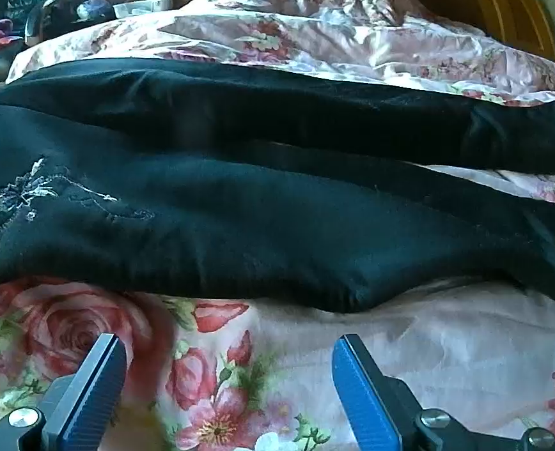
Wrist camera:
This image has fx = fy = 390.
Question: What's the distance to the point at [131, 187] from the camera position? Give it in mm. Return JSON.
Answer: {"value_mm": 226}

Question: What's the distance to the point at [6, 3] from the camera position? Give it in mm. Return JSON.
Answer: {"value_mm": 1479}

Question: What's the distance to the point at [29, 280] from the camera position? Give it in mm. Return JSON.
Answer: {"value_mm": 188}

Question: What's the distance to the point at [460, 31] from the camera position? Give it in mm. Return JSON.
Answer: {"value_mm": 1293}

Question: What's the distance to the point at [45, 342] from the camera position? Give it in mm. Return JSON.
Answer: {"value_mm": 177}

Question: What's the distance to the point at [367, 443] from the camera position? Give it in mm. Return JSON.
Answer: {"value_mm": 81}

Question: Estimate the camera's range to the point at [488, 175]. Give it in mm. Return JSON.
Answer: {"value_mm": 356}

